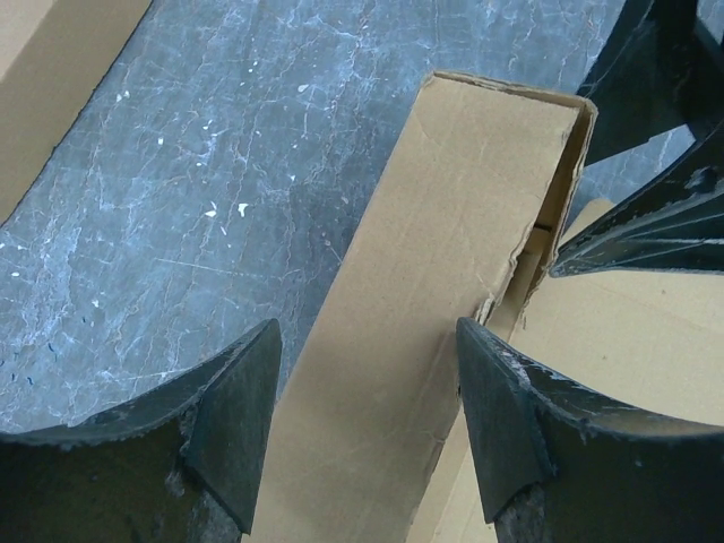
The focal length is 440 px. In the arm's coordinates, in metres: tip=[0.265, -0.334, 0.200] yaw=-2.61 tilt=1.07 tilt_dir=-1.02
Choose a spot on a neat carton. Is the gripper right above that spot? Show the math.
Neat carton: pixel (59, 44)
Going straight down, the gripper lands at: (363, 330)
Gap right in the picture ≈ -0.224 m
Gap up in the picture ≈ 0.214 m
Picture right, in the arm's axes = (cos(yaw), sin(yaw)) = (cos(-2.61), sin(-2.61)) = (-0.862, -0.507)
Picture up, in the arm's axes = (-sin(yaw), cos(yaw)) = (0.507, -0.862)
Move = gap right · picture right + gap up · picture up = -0.224 · (-0.862, -0.507) + 0.214 · (0.507, -0.862) = (0.302, -0.071) m
Goal = tip + move = (0.265, -0.334) + (0.302, -0.071) = (0.567, -0.405) m
Distance to move = √(0.302² + (-0.071)²) = 0.310 m
Lined up (within 0.02 m)? 0.310 ≥ 0.02, so no
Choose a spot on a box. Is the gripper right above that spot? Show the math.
Box: pixel (471, 198)
Going straight down, the gripper lands at: (363, 330)
Gap right in the picture ≈ 0.040 m
Gap up in the picture ≈ 0.047 m
Picture right, in the arm's axes = (cos(yaw), sin(yaw)) = (cos(-2.61), sin(-2.61)) = (-0.862, -0.507)
Picture up, in the arm's axes = (-sin(yaw), cos(yaw)) = (0.507, -0.862)
Move = gap right · picture right + gap up · picture up = 0.040 · (-0.862, -0.507) + 0.047 · (0.507, -0.862) = (-0.011, -0.061) m
Goal = tip + move = (0.265, -0.334) + (-0.011, -0.061) = (0.254, -0.395) m
Distance to move = √((-0.011)² + (-0.061)²) = 0.062 m
Lined up (within 0.02 m)? 0.062 ≥ 0.02, so no
